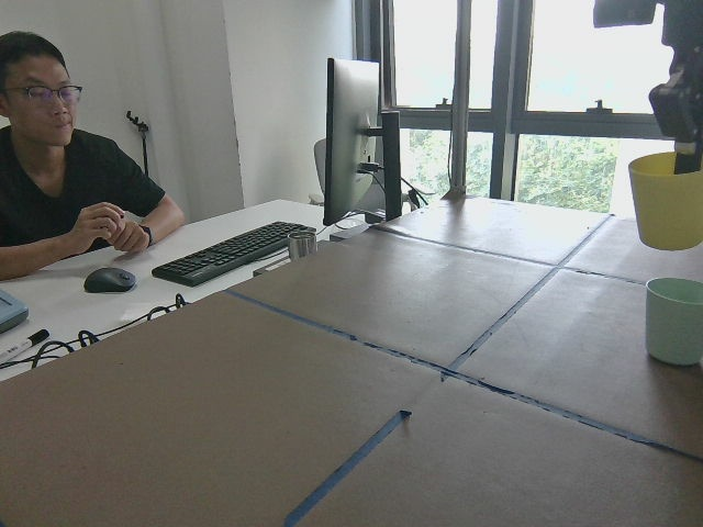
Question: Give me the range from the camera to the spot at pixel x=67, y=129.
Answer: 1.25 meters

Question: What's the range from the camera to the spot at pixel x=108, y=314?
Answer: 0.96 meters

Question: How far does the spot at pixel x=67, y=129 sit from the spot at pixel x=345, y=180?
Answer: 0.72 meters

Question: Which one is closer up, the spot at pixel x=185, y=247 or the spot at pixel x=232, y=75?
Answer: the spot at pixel x=185, y=247

Question: What's the z-distance of the spot at pixel x=215, y=165 from the camera?
Answer: 2.37 meters

Question: How far is the spot at pixel x=54, y=414 from the spot at pixel x=232, y=75?
Answer: 1.93 meters

Question: Which of these two is further from the camera: the spot at pixel x=54, y=414, the spot at pixel x=345, y=180?
Answer: the spot at pixel x=345, y=180

